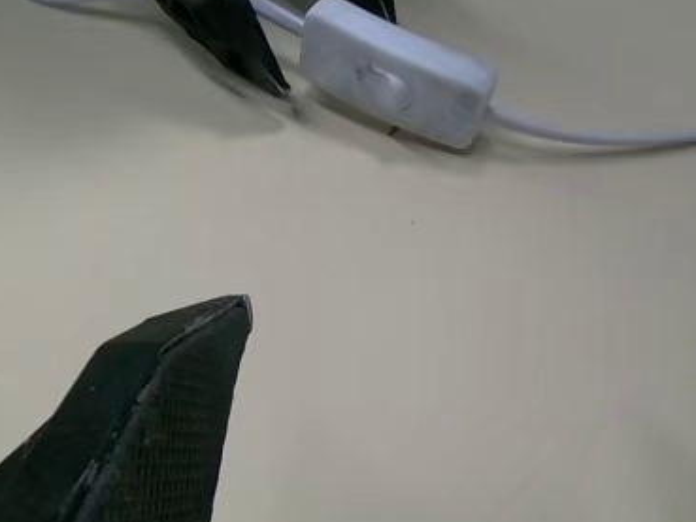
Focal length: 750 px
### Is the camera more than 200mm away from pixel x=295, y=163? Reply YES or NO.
YES

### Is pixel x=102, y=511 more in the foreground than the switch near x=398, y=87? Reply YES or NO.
YES

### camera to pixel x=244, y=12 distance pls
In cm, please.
Around 23.5cm.

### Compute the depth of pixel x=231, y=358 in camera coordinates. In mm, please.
Roughly 98mm from the viewpoint.

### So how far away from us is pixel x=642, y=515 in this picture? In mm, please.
Maybe 166mm.

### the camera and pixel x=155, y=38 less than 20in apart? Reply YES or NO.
YES

